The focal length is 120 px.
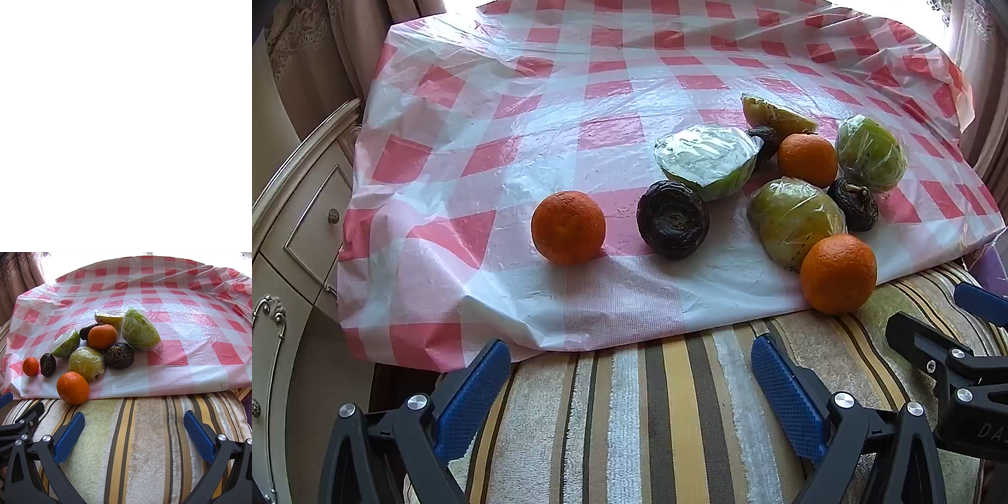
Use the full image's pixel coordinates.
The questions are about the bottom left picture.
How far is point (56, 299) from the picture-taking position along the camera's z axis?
0.373 metres

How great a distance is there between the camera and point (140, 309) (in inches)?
10.19

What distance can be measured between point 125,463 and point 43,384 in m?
0.177

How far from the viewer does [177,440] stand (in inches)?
3.26

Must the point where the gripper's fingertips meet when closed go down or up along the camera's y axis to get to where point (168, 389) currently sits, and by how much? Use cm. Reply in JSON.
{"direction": "up", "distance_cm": 2.5}

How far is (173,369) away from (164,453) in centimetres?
10.3

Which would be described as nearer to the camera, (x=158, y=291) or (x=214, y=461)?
(x=214, y=461)

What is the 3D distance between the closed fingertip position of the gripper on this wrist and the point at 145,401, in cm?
1.7

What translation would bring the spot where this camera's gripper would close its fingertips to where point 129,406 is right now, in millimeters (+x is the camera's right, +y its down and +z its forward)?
(-7, -8, -5)

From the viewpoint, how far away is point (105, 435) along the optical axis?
100mm

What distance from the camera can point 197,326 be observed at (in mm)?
193

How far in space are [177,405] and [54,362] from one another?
19.4cm

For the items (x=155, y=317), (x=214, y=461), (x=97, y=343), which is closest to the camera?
(x=214, y=461)

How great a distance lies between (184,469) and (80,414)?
10.5 cm

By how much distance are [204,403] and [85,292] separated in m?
0.585

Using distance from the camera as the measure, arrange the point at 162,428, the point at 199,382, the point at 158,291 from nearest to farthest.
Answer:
the point at 162,428 < the point at 199,382 < the point at 158,291

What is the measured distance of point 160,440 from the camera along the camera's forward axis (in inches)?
3.38

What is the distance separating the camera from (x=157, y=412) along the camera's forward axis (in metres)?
0.111

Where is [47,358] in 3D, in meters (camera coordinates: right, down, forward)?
(-0.132, -0.033, 0.168)

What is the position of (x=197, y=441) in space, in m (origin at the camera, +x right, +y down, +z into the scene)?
(0.054, 0.050, 0.071)

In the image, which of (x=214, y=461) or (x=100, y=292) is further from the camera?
(x=100, y=292)

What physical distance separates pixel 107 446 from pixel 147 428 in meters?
0.039

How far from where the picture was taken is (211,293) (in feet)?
1.024

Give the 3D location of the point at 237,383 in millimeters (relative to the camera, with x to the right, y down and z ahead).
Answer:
(159, 8, 115)

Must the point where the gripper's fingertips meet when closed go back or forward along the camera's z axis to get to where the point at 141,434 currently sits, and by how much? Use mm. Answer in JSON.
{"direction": "back", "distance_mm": 34}

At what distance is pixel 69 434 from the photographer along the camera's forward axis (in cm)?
8.1

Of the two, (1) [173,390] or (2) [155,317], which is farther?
(2) [155,317]
